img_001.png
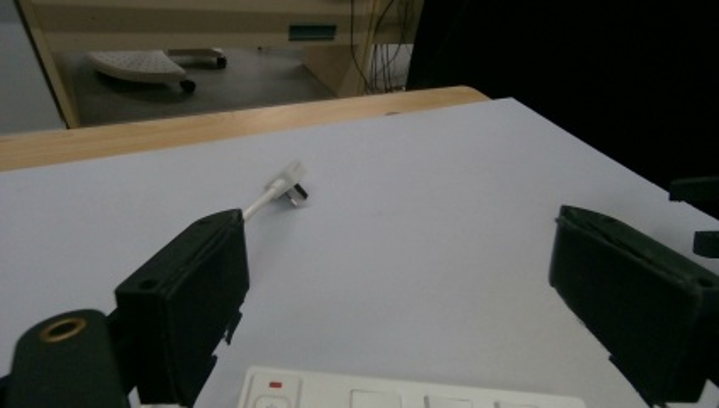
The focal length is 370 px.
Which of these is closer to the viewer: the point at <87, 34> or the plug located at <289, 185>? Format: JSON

{"value": "plug located at <289, 185>"}

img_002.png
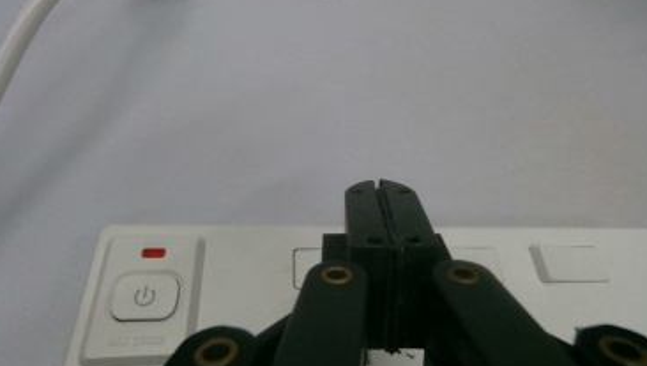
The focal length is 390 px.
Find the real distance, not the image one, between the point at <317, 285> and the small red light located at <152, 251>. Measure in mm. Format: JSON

{"value_mm": 73}

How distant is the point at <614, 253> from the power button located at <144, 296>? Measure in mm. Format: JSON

{"value_mm": 169}

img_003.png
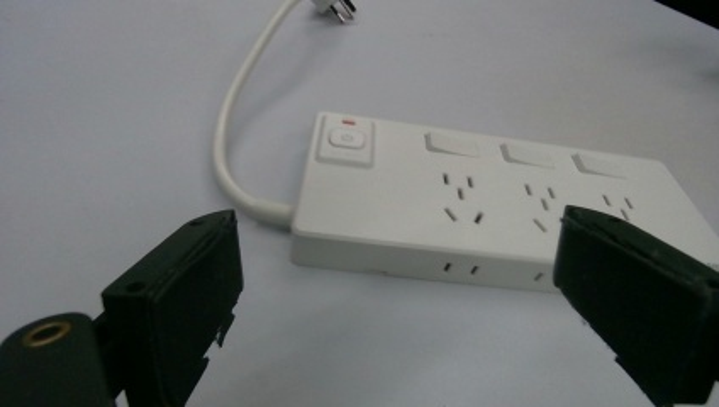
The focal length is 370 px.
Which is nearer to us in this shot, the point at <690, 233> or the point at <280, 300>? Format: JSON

{"value": "point at <280, 300>"}

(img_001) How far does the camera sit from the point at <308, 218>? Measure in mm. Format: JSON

{"value_mm": 349}

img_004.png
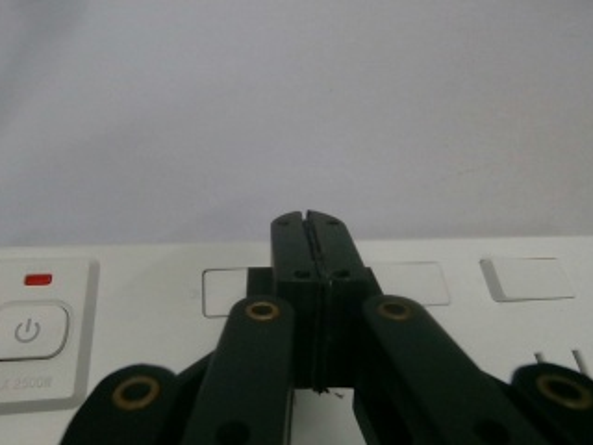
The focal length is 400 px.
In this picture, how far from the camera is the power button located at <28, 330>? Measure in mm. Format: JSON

{"value_mm": 94}

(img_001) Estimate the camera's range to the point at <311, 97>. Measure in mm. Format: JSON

{"value_mm": 1764}

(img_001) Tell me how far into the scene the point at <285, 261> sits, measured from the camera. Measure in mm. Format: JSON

{"value_mm": 306}

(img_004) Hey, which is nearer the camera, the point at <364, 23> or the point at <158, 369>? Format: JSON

{"value": "point at <158, 369>"}

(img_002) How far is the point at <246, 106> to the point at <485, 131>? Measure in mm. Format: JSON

{"value_mm": 126}

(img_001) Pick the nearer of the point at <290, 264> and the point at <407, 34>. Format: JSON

{"value": "point at <290, 264>"}

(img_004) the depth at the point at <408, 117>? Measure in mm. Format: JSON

{"value_mm": 194}

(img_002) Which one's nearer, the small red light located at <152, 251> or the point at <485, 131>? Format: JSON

{"value": "small red light located at <152, 251>"}

